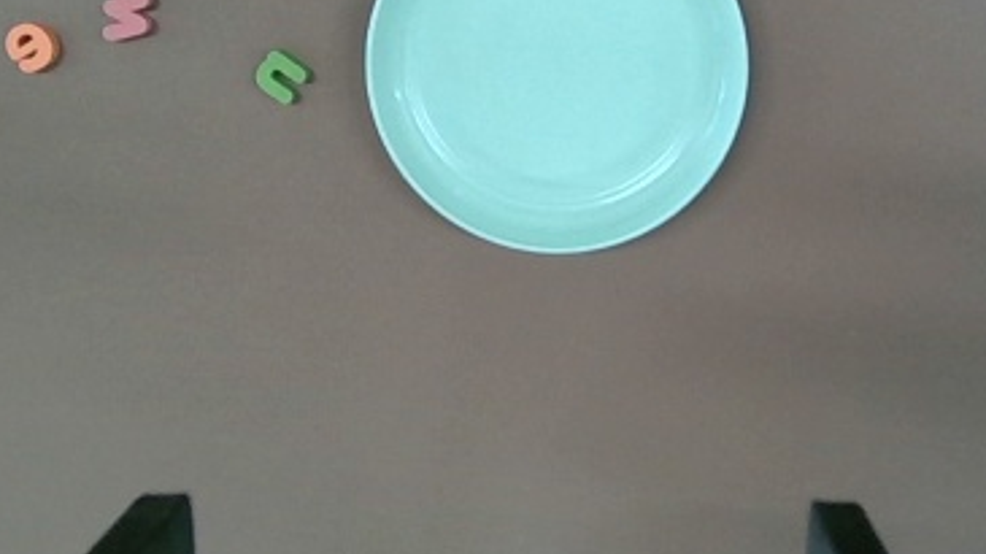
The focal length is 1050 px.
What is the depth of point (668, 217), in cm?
58.4
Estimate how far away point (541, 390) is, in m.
0.61
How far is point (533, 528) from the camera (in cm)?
63.3
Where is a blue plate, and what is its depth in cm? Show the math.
Location: (557, 33)
Endpoints: (368, 64), (746, 64)
Size in pixels = 746 - 368 = 378 px
Physical size ~ 19.7 cm
Depth = focal length * physical size / size in pixels = 1050 * 19.7 / 378 = 54.7 cm
